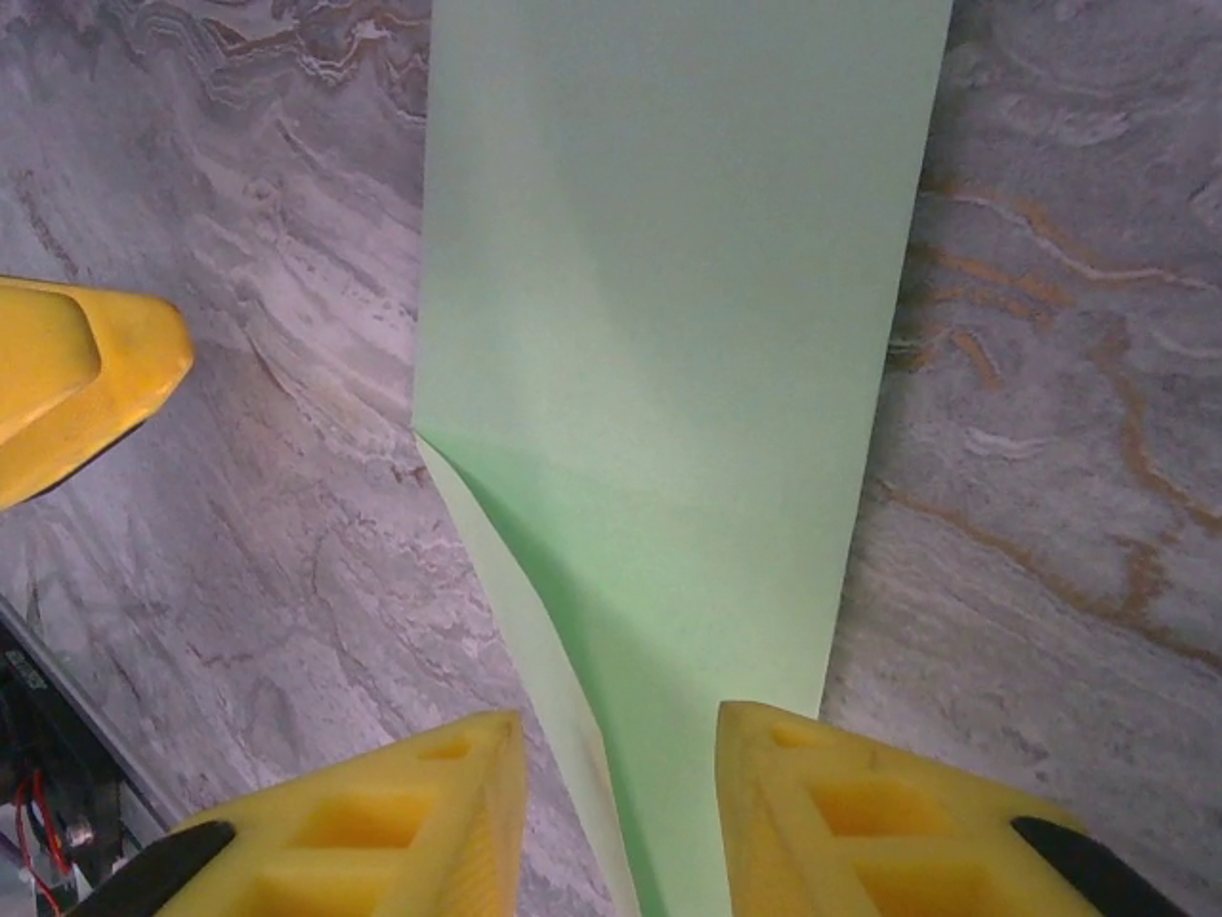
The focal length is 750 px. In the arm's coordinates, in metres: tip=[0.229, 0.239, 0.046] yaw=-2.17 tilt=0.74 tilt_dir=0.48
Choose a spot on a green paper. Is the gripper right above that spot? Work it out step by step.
Green paper: pixel (669, 186)
Going straight down, the gripper lands at: (743, 664)
Gap right in the picture ≈ -0.011 m
Gap up in the picture ≈ 0.074 m
Picture right, in the arm's axes = (cos(yaw), sin(yaw)) = (cos(-2.17), sin(-2.17)) = (-0.564, -0.826)
Picture up, in the arm's axes = (-sin(yaw), cos(yaw)) = (0.826, -0.564)
Move = gap right * picture right + gap up * picture up = -0.011 * (-0.564, -0.826) + 0.074 * (0.826, -0.564) = (0.067, -0.033) m
Goal = tip + move = (0.229, 0.239) + (0.067, -0.033) = (0.296, 0.206) m
Distance to move = sqrt(0.067^2 + (-0.033)^2) = 0.075 m
Lined up (within 0.02 m)? 0.075 >= 0.02, so no
